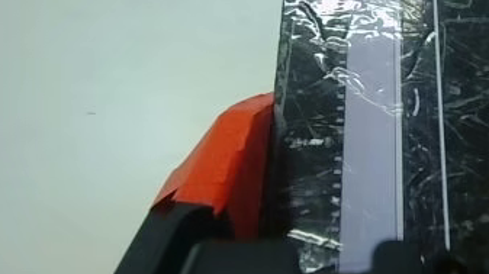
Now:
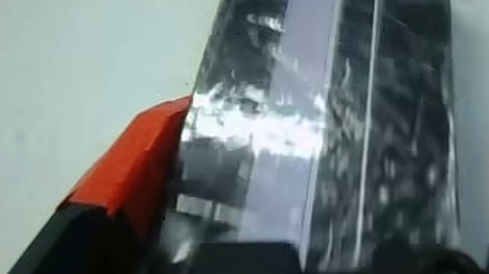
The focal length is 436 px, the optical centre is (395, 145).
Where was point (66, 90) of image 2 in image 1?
[250, 18]
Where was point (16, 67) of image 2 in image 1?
out of view
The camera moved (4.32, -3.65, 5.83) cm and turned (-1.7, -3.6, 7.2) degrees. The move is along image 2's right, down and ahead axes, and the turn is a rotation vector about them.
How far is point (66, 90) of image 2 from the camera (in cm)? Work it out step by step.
Same point in image 1: (250, 18)
Lens distortion: small
With the camera's turn undone = (250, 18) rotated by (1.7, 3.6, -7.2) degrees = (263, 24)
Disparity in x = 263 - 66 = 197 px
Pixels from centre = 263 - 395 = -132 px
Depth = (focal length · move right - pixels from centre · move ahead) / disparity = (436 · 4.32 - (-132) · 5.83) / 197 = (1883.52 - (-769.56)) / 197 = 2653.08 / 197 = 13.5 cm
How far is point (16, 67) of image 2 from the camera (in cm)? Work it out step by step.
Same point in image 1: out of view, so can't triangulate
Depth ≈ 14.0 cm
